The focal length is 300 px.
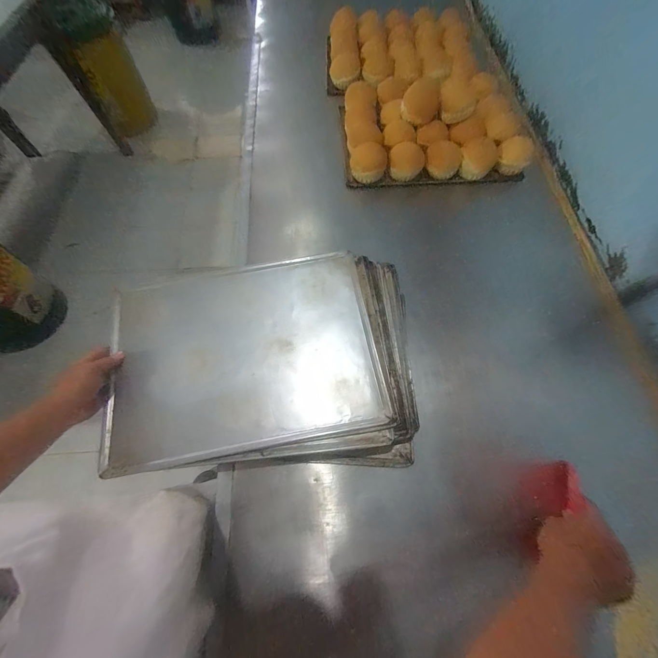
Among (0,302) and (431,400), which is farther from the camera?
(0,302)

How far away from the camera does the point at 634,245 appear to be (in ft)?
2.031

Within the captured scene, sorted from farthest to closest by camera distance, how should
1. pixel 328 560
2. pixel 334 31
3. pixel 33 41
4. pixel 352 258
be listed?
pixel 33 41 > pixel 334 31 > pixel 352 258 > pixel 328 560

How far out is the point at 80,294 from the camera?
5.002 ft

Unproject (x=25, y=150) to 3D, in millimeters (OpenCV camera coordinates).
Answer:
(-1942, -1140, 1913)

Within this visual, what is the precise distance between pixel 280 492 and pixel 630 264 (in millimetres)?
818

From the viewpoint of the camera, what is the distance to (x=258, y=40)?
3.346 ft

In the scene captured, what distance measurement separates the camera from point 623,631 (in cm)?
41.6

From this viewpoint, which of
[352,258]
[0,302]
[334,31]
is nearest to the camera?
[352,258]

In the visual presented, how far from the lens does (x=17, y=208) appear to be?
146.1cm

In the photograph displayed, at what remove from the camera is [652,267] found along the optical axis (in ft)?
1.893

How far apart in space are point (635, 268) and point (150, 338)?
955 mm

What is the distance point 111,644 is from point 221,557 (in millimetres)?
296

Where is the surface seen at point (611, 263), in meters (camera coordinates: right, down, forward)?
(0.616, -0.142, 0.651)

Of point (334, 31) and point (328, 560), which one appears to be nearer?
point (328, 560)

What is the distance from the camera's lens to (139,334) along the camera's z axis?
54.2 centimetres

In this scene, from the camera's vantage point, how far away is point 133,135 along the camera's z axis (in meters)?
2.058

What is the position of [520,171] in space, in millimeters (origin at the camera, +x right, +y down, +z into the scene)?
(475, -390, 743)

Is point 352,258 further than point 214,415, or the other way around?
point 352,258

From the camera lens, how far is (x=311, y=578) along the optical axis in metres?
0.438

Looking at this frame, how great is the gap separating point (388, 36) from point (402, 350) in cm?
102.9

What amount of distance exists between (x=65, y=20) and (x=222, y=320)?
231.9 cm

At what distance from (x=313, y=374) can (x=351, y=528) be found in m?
0.245
